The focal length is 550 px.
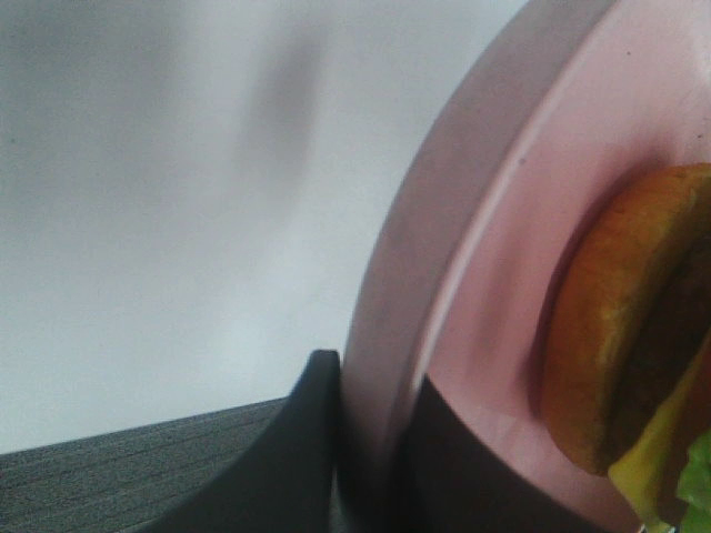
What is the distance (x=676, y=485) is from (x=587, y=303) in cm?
4.2

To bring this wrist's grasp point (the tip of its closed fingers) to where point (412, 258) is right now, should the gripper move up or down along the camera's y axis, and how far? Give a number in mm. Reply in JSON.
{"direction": "up", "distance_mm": 29}

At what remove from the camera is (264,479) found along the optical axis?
7.1 cm

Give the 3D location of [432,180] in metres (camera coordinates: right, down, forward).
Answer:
(0.011, -0.009, 0.078)

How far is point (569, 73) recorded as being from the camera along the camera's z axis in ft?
0.227

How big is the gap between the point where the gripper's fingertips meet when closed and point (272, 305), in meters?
0.116

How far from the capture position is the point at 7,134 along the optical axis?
15.2 centimetres

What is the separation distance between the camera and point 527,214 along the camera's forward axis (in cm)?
12.1

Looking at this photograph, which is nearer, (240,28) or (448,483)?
(448,483)

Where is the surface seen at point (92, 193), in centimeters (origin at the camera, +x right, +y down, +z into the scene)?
(-8.0, -1.6, 16.9)

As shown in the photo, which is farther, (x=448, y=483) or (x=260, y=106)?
(x=260, y=106)

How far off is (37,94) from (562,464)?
0.177m

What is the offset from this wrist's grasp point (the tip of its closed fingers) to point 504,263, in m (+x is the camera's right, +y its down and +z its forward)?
(0.033, -0.027, 0.002)

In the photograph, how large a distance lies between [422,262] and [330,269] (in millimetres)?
176

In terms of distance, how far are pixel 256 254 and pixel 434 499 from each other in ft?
0.531

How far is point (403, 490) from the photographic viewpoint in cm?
7.9

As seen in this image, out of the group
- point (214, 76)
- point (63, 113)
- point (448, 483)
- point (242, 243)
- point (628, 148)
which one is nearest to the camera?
point (448, 483)

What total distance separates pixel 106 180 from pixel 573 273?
0.450 ft

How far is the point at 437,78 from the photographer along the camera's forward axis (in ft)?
0.881

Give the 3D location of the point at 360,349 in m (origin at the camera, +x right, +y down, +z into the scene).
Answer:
(0.001, 0.016, 0.083)

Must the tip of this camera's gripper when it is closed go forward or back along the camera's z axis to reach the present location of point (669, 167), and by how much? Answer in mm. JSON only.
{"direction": "forward", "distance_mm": 22}

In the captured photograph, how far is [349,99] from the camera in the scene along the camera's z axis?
0.233m

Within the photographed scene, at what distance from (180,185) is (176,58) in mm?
41

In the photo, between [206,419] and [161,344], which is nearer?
[161,344]

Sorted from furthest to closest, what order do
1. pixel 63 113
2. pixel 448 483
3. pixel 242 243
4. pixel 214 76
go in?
pixel 242 243 → pixel 214 76 → pixel 63 113 → pixel 448 483

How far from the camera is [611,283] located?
5.15 inches

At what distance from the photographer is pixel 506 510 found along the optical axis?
6.4cm
